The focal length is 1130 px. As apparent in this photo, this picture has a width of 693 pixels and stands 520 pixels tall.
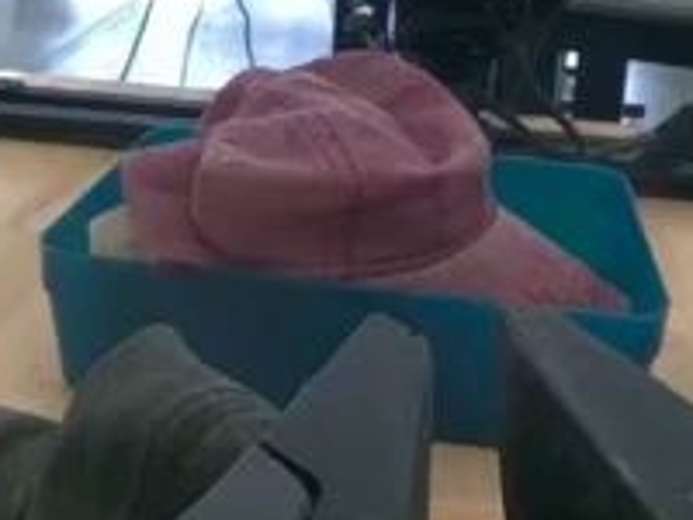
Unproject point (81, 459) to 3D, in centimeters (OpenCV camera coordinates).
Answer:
(-6.2, 4.6, 26.8)

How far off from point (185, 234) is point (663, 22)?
74.8 cm

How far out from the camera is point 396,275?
449 mm

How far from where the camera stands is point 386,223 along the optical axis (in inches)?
17.38

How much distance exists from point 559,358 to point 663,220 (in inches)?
25.50

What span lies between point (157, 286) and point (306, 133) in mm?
83

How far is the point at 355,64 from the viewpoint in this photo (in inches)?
21.87

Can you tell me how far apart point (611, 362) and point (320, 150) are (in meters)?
0.347

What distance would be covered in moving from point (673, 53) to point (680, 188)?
13.94 inches

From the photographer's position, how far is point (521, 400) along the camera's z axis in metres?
0.095

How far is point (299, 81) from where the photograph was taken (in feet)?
1.649

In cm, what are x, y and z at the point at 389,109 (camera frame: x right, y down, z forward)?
(2.0, -7.2, 52.6)

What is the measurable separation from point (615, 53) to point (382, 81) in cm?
59.9

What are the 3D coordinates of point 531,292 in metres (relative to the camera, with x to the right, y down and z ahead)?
(0.077, 0.013, 0.472)

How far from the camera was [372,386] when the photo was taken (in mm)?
86

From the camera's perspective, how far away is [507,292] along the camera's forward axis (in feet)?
1.529

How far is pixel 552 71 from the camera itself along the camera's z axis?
3.662 feet

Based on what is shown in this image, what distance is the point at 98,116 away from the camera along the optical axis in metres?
0.791
